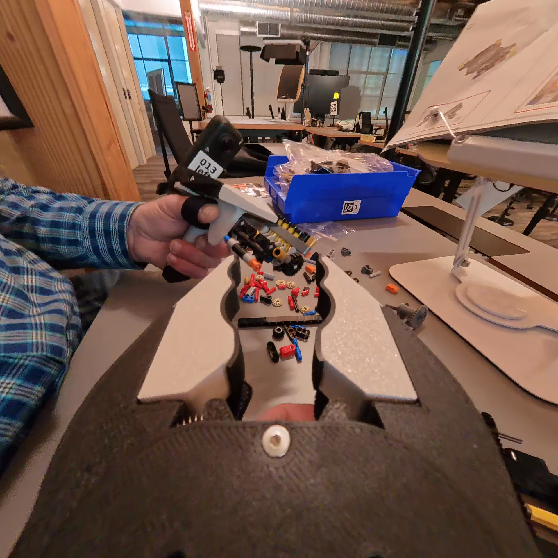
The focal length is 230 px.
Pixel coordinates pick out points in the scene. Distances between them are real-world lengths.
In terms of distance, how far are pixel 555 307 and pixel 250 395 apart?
39.1 centimetres

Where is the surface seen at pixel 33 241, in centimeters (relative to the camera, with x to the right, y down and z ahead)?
(-29.5, -4.5, 28.2)

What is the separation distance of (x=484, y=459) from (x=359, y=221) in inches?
20.52

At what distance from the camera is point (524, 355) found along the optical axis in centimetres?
23.8

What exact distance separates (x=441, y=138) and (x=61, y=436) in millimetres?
459

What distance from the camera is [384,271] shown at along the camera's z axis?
1.194 feet

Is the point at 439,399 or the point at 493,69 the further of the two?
the point at 493,69

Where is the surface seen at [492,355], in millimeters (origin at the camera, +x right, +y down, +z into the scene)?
(216, 78, 237)

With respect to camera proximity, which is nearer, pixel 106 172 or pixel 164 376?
pixel 164 376

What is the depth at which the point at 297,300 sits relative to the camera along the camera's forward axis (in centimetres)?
30.2

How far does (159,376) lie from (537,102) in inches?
13.25

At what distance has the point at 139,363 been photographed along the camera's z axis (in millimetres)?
69

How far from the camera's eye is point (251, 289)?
12.12 inches

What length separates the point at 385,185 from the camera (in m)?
0.488

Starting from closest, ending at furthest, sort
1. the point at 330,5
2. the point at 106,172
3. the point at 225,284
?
the point at 225,284 < the point at 106,172 < the point at 330,5

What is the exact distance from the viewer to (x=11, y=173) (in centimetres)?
55.3

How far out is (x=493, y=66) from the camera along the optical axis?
261 mm

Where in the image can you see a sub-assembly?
(271, 241)
